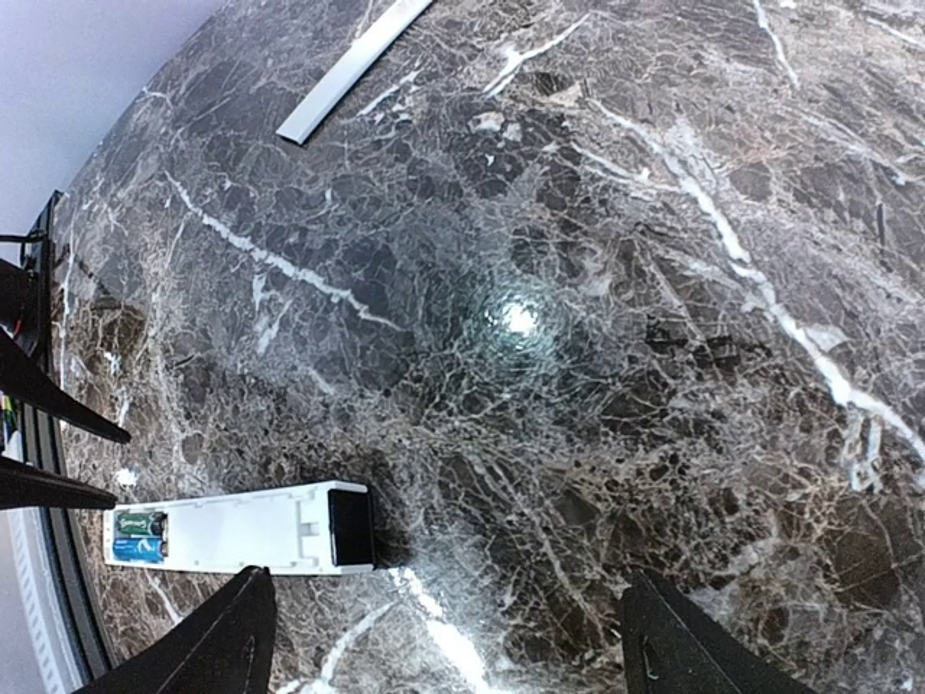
How far does the hand have to reach forward to get level with the thin white strip seen at (x=323, y=93)? Answer: About 231 mm
How far forward, along the gripper's axis, is the green battery seen at (x=130, y=524) from the tips of the jaws? Answer: About 68 mm
Given the gripper's current pointing direction, how far ahead of the fingertips is the blue battery seen at (x=149, y=550)? Answer: About 57 mm
To aim at the thin white strip seen at (x=323, y=93), where should the TCP go, across and up or down? Answer: Left by 74 mm, up by 110 mm
How far to the side of the end effector does the blue battery seen at (x=149, y=550) lie? Answer: Left by 128 mm
Is the green battery seen at (x=130, y=524) to the gripper's left or to its right? Answer: Left
